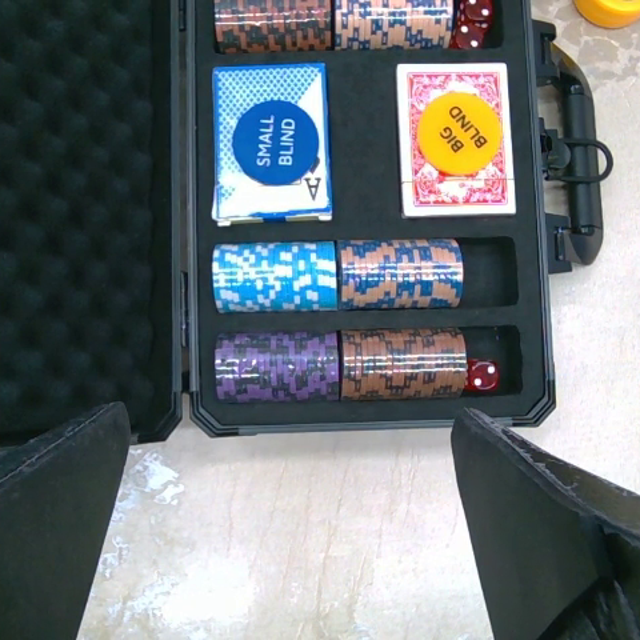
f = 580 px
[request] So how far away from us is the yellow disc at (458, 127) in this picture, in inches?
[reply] It's about 13.0in away.
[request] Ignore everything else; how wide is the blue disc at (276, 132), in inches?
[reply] It measures about 1.9in.
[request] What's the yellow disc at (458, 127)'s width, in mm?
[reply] 49mm
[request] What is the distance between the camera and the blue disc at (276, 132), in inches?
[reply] The blue disc at (276, 132) sits about 12.8in away.
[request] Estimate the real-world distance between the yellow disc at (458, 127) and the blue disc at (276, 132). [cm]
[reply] Close to 10.4cm.
